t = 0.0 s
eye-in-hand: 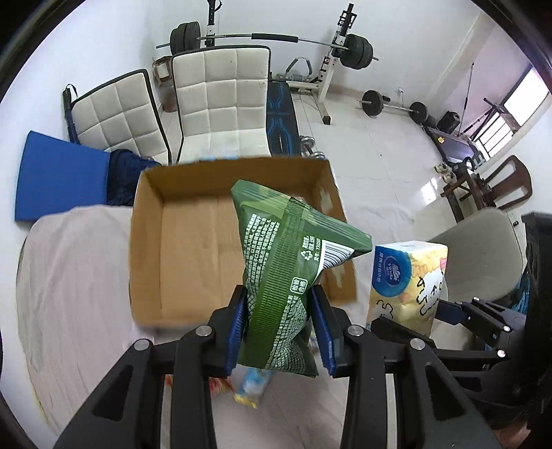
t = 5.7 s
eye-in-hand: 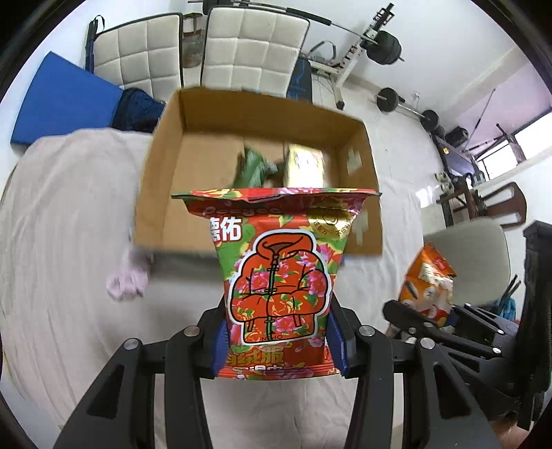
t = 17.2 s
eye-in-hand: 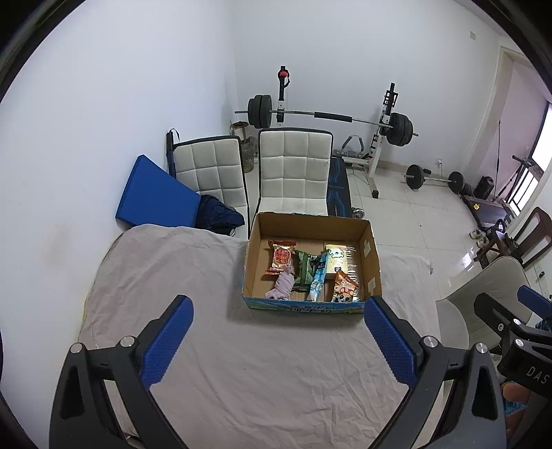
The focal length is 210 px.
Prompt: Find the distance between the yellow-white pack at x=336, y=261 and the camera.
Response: ~56.9 centimeters.

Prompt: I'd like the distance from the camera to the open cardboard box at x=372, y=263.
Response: ~53.2 centimeters.

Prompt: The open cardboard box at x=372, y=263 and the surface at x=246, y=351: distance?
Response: ~39.8 centimeters.

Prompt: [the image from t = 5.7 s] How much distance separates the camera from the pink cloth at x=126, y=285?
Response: ~26.2 centimeters.

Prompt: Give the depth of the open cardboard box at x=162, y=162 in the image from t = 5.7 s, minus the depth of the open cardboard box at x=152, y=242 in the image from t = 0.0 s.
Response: -5.5 centimeters.

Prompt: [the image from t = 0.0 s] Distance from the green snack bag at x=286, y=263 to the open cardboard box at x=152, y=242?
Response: ~33.2 centimeters.

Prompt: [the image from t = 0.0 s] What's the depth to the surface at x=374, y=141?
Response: ~164.4 centimeters.

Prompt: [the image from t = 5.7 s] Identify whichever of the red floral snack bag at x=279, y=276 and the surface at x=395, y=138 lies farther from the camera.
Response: The surface at x=395, y=138.

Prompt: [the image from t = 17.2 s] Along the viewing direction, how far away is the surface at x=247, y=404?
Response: ~37.3 centimeters.

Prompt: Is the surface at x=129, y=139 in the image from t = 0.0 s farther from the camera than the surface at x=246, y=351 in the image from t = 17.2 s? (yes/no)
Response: Yes.

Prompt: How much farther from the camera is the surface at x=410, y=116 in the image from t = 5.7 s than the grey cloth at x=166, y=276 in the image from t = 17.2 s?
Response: 135.9 centimeters.

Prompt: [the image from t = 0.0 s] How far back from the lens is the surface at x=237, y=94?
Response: ~73.0 centimeters.

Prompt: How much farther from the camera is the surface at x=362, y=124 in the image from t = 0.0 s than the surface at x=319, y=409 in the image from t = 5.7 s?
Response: 142.1 centimeters.

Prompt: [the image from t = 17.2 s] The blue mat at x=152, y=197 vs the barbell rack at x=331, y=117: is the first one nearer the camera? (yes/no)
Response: Yes.

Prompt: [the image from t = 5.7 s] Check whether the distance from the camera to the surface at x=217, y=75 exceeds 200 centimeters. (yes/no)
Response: No.

